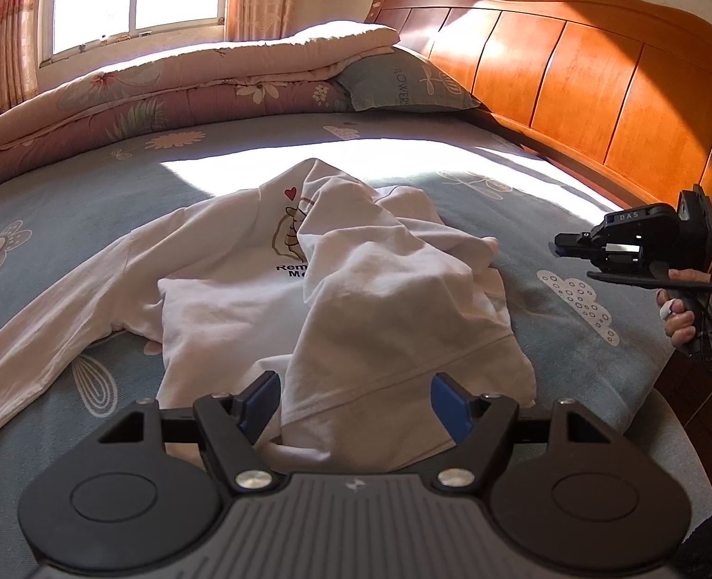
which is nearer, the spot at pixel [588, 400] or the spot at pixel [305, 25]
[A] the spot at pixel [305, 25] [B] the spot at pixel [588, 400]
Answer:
B
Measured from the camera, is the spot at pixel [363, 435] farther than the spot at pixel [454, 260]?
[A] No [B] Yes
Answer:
A
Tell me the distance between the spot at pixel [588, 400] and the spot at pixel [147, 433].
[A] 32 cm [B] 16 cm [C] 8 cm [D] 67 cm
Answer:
A
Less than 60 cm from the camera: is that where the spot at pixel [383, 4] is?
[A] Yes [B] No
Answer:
B
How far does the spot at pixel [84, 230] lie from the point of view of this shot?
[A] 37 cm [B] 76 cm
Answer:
A
